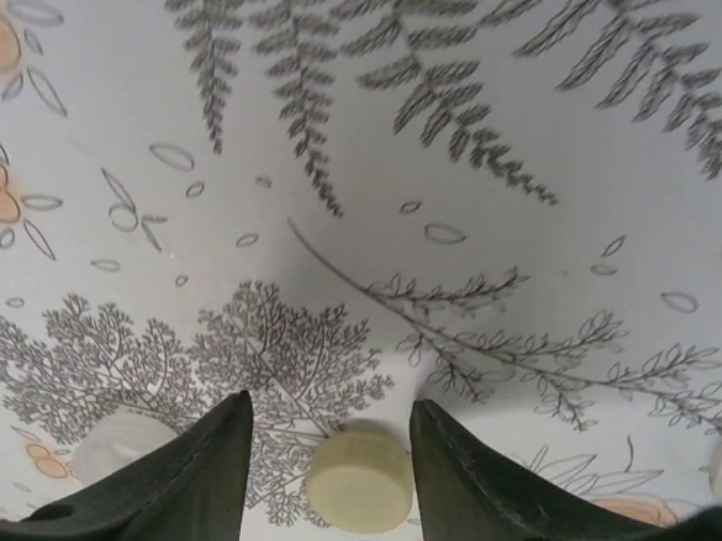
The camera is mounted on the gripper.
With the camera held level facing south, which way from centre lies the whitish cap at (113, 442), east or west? east
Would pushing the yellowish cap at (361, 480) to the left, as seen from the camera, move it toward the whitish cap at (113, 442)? yes
